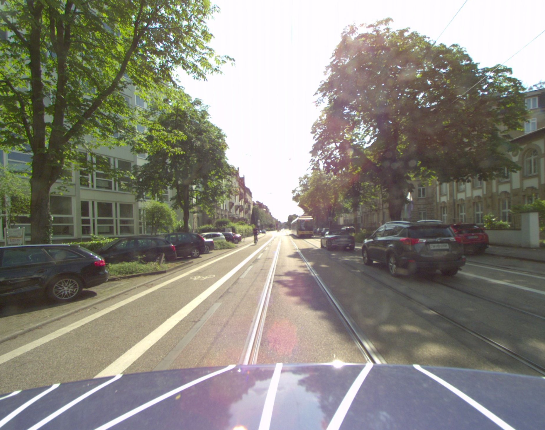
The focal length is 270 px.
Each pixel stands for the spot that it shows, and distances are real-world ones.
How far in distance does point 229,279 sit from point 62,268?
15.2 feet

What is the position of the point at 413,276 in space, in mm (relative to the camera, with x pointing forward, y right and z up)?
(7134, 3879, -1705)

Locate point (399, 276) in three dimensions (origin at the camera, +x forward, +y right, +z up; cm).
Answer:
(732, 357, -175)

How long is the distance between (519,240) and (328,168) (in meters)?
14.1

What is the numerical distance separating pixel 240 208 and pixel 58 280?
7415 cm

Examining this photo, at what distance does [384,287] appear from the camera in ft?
23.4

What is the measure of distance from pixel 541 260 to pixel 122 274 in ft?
53.6

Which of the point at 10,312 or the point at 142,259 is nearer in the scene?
the point at 10,312

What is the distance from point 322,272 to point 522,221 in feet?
40.8

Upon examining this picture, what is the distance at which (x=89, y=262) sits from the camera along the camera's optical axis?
6797 millimetres

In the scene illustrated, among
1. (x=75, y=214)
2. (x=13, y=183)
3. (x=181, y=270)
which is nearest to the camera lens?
(x=181, y=270)

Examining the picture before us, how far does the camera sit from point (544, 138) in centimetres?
1897

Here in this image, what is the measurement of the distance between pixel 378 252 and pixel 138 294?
7.51 meters

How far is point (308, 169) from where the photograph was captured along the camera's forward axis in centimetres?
2705

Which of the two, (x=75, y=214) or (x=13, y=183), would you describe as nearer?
(x=13, y=183)

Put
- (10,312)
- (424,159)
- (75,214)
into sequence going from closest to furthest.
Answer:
(10,312)
(424,159)
(75,214)

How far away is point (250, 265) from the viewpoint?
40.7ft

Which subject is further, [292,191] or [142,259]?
[292,191]

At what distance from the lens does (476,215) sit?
26.0 metres

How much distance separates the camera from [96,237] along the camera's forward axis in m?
19.1

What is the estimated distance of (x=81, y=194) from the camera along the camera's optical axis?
20.4m

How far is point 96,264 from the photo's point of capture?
6.81 metres

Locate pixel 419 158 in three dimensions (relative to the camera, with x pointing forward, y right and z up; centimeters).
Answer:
(1734, 960, 363)
